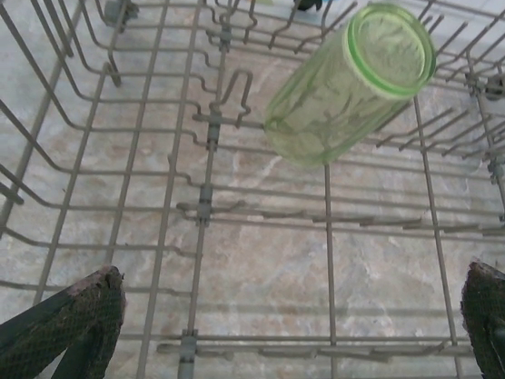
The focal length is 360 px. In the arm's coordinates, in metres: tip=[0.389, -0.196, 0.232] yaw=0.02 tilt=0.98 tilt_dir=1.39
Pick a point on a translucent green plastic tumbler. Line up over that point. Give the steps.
Translucent green plastic tumbler: at (374, 64)
Going straight down, the gripper lands at: (218, 323)
Gap right in the image ≈ 0.063 m
Gap up in the image ≈ 0.131 m
Image right, in the arm's axes = (cos(yaw), sin(yaw)) = (cos(0.02), sin(0.02)) = (1.000, 0.020)
Image up, in the arm's axes = (-sin(yaw), cos(yaw)) = (-0.020, 1.000)
Move = gap right * image right + gap up * image up = 0.063 * (1.000, 0.020) + 0.131 * (-0.020, 1.000) = (0.060, 0.132) m
New position = tip + move = (0.389, -0.196) + (0.060, 0.132) = (0.449, -0.064) m
Length of the move = sqrt(0.060^2 + 0.132^2) = 0.145 m
Already lined up (within 0.02 m)? 0.145 >= 0.02, so no
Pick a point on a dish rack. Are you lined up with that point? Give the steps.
Dish rack: at (142, 169)
Going straight down, the gripper lands at: (218, 323)
Gap right in the image ≈ -0.080 m
Gap up in the image ≈ 0.131 m
Image right, in the arm's axes = (cos(yaw), sin(yaw)) = (cos(0.02), sin(0.02)) = (1.000, 0.020)
Image up, in the arm's axes = (-sin(yaw), cos(yaw)) = (-0.020, 1.000)
Move = gap right * image right + gap up * image up = -0.080 * (1.000, 0.020) + 0.131 * (-0.020, 1.000) = (-0.083, 0.129) m
New position = tip + move = (0.389, -0.196) + (-0.083, 0.129) = (0.306, -0.067) m
Length of the move = sqrt((-0.083)^2 + 0.129^2) = 0.153 m
Lined up (within 0.02 m)? 0.153 >= 0.02, so no
